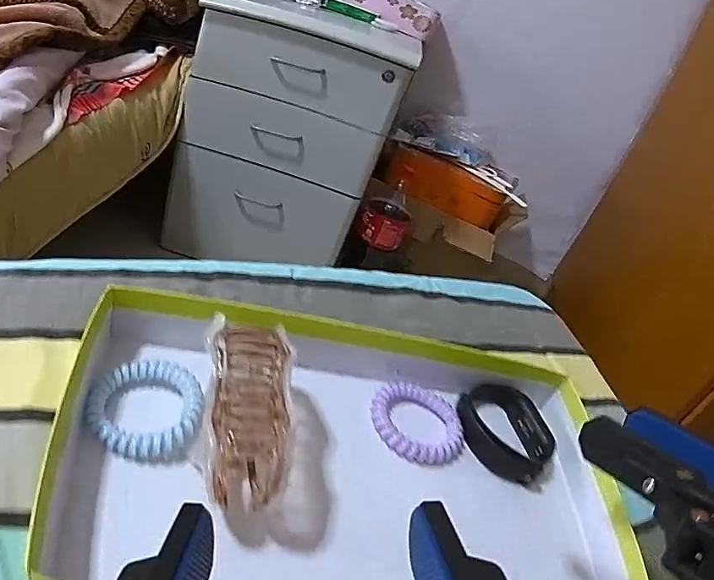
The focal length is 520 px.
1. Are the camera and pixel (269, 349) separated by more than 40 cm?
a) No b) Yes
a
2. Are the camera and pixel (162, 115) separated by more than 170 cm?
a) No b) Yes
a
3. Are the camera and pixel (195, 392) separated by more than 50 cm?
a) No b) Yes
a
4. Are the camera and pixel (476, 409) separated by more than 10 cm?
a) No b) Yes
b
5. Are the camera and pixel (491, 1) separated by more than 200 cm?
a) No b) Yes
a
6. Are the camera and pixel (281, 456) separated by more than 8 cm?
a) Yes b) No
a
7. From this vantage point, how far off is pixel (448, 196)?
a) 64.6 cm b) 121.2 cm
b
